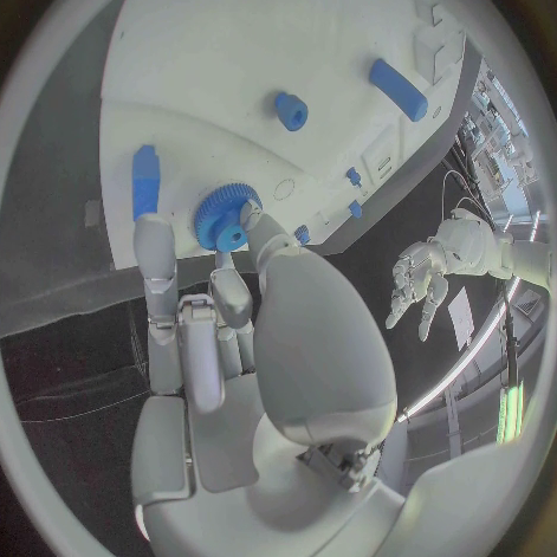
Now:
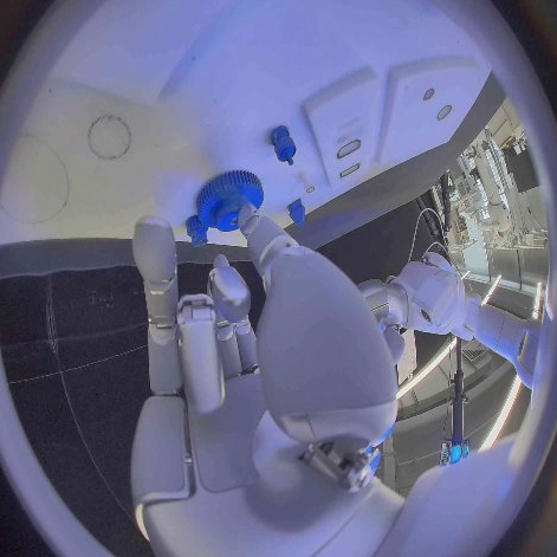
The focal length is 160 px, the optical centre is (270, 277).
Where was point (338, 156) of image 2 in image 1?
[379, 169]
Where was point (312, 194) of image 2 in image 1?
[366, 195]
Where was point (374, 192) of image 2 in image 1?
[403, 174]
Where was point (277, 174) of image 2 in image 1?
[346, 190]
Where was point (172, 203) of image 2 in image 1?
[294, 221]
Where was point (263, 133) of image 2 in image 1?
[344, 174]
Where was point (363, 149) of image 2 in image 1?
[392, 159]
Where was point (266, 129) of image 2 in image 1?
[345, 171]
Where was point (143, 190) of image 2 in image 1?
[285, 215]
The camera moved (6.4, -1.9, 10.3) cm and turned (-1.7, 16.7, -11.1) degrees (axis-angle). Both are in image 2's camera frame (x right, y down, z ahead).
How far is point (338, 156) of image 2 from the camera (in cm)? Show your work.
Match in image 1: (379, 169)
Lens distortion: too large to triangulate
Estimated depth ≈ 12.3 cm
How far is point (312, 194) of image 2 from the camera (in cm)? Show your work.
Match in image 1: (366, 195)
Lens distortion: too large to triangulate
Estimated depth ≈ 19.5 cm
